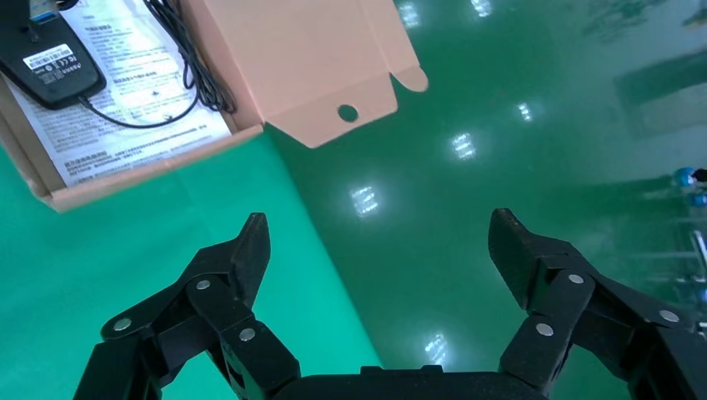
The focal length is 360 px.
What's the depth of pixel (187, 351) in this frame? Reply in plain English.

The depth of pixel (187, 351) is 0.100 meters.

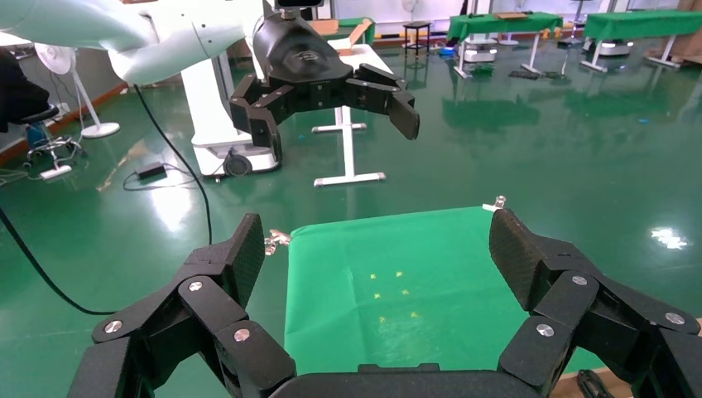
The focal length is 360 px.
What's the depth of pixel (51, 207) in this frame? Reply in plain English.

The depth of pixel (51, 207) is 2.250 meters.

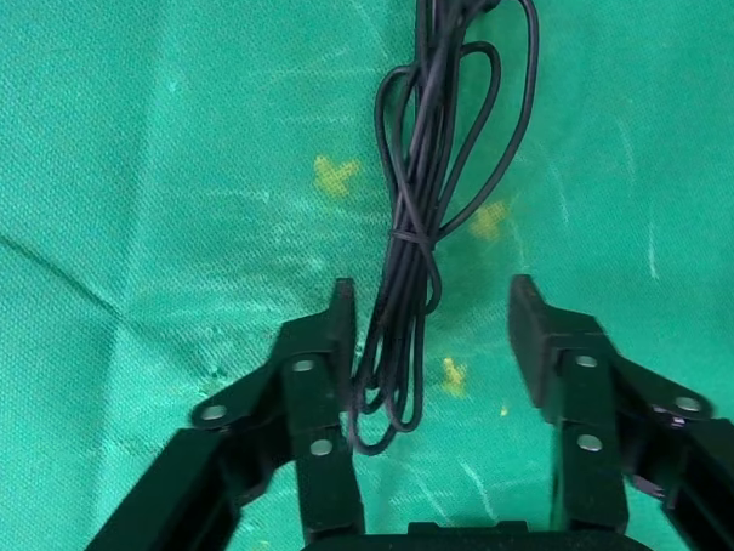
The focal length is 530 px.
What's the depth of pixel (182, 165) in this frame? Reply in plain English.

The depth of pixel (182, 165) is 0.164 meters.

